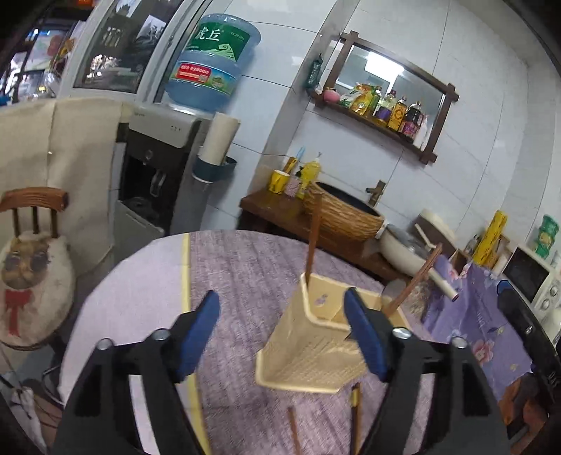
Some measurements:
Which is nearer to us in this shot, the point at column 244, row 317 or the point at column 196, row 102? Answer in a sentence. Between the point at column 244, row 317 and the point at column 196, row 102, the lens is nearest to the point at column 244, row 317.
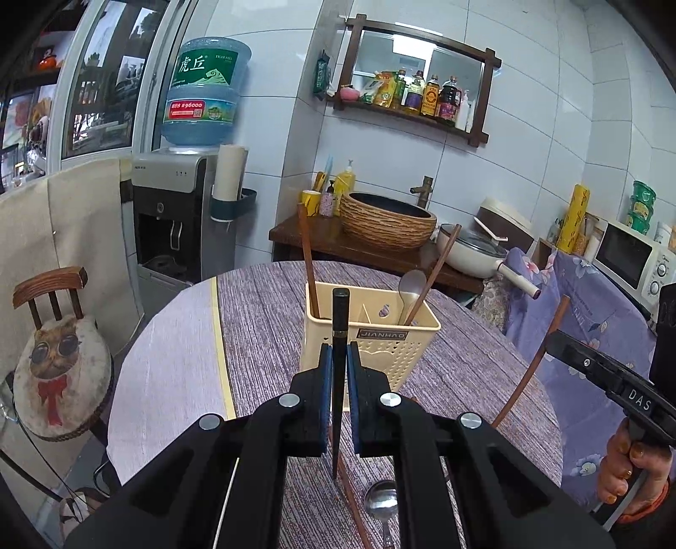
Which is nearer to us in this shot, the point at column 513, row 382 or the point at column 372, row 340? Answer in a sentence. Between the point at column 513, row 382 and the point at column 372, row 340, the lens is nearest to the point at column 372, row 340.
